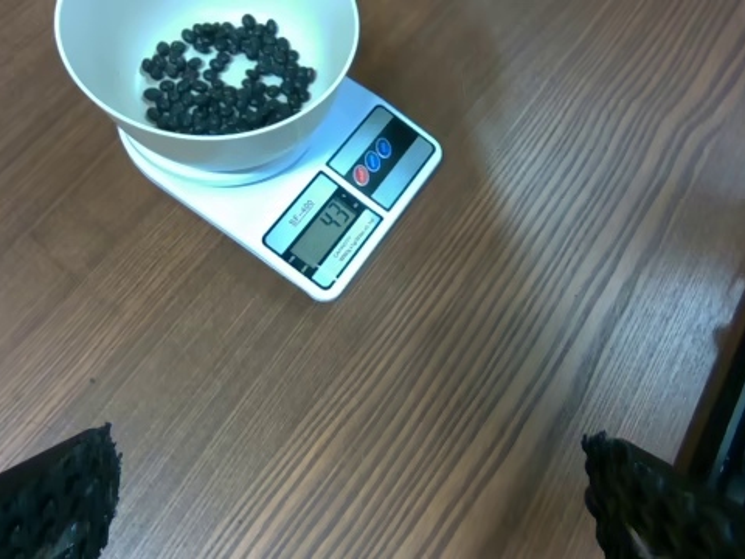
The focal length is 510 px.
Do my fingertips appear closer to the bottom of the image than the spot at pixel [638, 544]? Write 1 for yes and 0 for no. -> 0
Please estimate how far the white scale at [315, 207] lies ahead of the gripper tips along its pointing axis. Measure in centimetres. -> ~25.8 centimetres
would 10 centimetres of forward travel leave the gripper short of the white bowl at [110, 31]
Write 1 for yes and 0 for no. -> 1
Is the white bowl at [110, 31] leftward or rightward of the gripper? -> left
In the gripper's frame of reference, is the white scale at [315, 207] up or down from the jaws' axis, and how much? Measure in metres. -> 0.034 metres down
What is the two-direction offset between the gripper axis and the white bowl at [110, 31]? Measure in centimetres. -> 15.5 centimetres to the left / 7.5 centimetres up
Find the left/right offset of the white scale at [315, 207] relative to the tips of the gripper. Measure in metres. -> 0.031 metres to the left
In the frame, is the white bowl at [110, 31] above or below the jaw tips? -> above
